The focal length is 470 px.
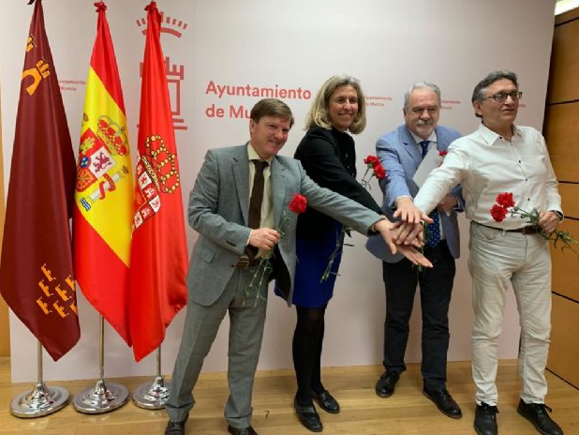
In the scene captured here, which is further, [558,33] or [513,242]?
[558,33]

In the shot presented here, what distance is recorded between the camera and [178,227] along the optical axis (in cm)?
262

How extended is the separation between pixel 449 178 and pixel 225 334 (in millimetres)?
1746

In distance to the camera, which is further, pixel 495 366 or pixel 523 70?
pixel 523 70

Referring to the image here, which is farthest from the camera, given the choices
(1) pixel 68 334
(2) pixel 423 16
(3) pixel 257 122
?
(2) pixel 423 16

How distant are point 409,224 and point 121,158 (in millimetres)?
1575

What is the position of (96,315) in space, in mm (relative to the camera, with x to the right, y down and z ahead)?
(-1215, 615, 2940)

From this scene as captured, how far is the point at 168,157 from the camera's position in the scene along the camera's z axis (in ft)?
8.46

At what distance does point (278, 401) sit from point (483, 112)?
2.02m

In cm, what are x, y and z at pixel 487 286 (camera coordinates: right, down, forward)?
(107, 37, 253)

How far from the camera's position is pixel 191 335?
87.6 inches

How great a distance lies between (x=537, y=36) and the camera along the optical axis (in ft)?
10.8

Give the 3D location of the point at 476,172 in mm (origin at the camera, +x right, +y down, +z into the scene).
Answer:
(969, -236, 2435)

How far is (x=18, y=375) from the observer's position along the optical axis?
290 centimetres

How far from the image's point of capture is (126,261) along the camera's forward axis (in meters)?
2.62

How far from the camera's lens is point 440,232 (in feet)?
8.85

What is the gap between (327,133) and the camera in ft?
7.80

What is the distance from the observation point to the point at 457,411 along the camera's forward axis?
2.71 m

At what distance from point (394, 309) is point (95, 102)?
2105mm

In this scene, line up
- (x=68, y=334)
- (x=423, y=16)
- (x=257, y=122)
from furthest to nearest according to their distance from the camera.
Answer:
(x=423, y=16) → (x=68, y=334) → (x=257, y=122)

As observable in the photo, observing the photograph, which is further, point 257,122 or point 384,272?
point 384,272

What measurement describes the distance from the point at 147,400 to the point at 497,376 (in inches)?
91.7

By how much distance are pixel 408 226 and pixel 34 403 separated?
7.41 ft
